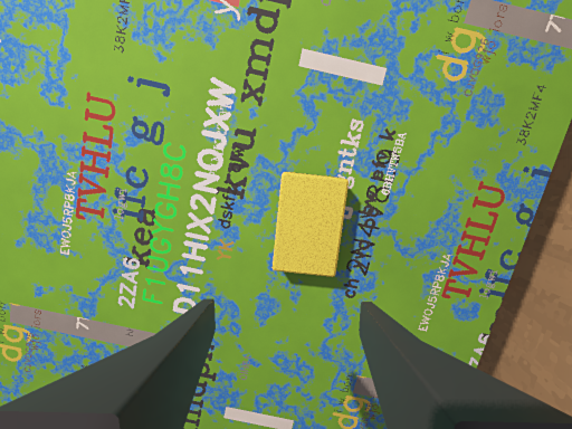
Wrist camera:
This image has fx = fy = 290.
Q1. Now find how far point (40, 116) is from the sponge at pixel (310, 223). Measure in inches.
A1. 10.3in

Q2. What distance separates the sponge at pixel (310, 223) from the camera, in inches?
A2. 9.7in

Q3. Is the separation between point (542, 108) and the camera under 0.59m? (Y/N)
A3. Y

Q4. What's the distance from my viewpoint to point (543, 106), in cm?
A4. 25.4cm

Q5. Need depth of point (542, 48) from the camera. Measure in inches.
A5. 9.7in

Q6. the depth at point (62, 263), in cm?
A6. 28.7cm

